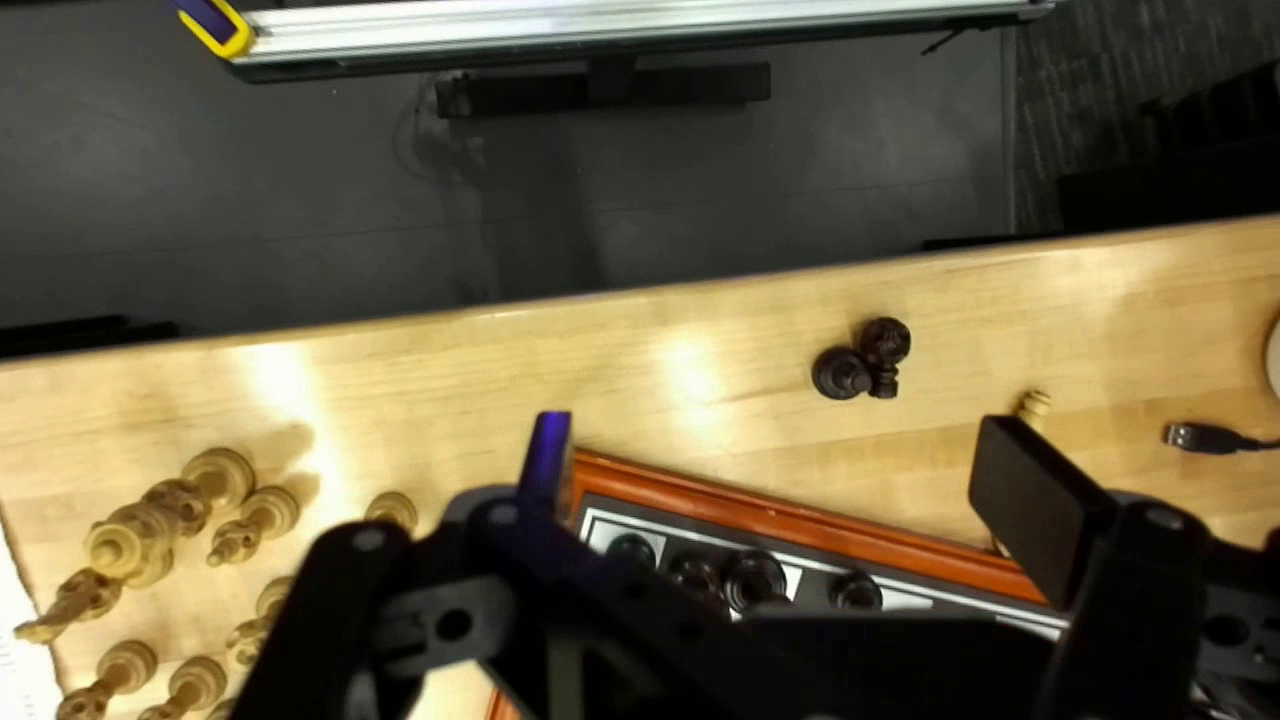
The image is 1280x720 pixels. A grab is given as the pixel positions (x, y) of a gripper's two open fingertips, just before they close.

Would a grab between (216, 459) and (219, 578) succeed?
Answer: No

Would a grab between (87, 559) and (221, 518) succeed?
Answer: Yes

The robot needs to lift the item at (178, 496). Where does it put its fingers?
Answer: [[123, 478], [174, 581]]

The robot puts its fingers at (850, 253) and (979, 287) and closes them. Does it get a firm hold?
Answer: No

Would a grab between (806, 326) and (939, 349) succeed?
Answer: Yes

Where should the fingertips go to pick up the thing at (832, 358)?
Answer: [[812, 387], [919, 332]]

